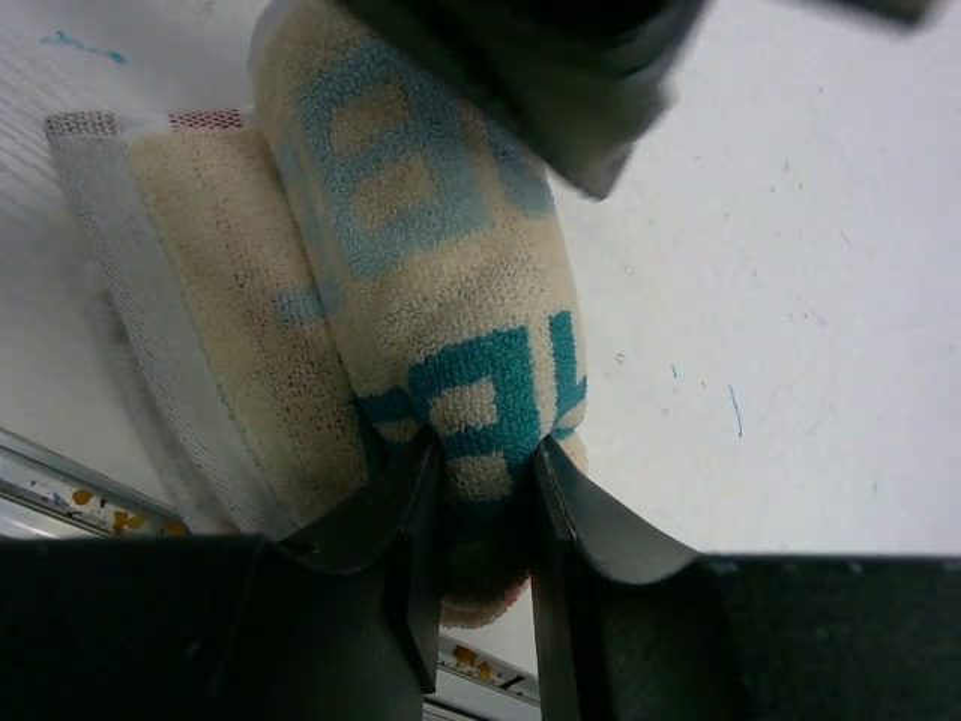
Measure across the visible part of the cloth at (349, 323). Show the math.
True size ≈ 10.9 cm
Opposite edges: (131, 404), (562, 245)
Apparent size = √((562 − 131)² + (404 − 245)²) = 459 px
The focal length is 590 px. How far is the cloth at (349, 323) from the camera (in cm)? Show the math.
Depth = focal length × true size / apparent size = 590 × 10.9 / 459 = 14.0 cm
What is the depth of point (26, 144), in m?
0.13
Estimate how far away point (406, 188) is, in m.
0.12
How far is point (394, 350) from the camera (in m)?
0.13
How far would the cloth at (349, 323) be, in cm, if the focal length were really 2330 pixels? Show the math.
Depth = focal length × true size / apparent size = 2330 × 10.9 / 459 = 55.3 cm
